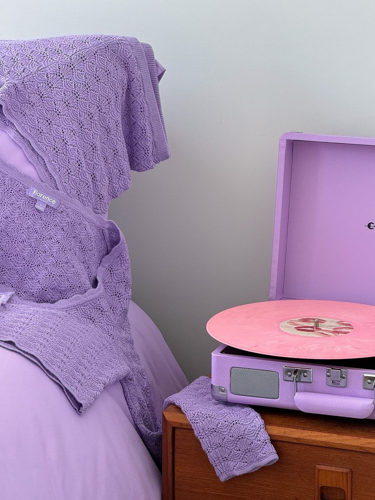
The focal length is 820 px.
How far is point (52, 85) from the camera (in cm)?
121.2
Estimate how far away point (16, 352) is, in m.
1.045
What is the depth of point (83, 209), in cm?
120.6
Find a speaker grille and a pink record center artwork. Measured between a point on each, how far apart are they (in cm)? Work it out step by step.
Speaker grille: pixel (254, 383), depth: about 108.0 cm
Pink record center artwork: pixel (316, 327), depth: about 113.7 cm
Gap in the image plane: about 11.3 cm
Depth gap = 113.7 - 108.0 = 5.7 cm
Distance = sqrt(gap in the image plane^2 + depth gap^2) = sqrt(11.3^2 + 5.7^2) = 12.7 cm
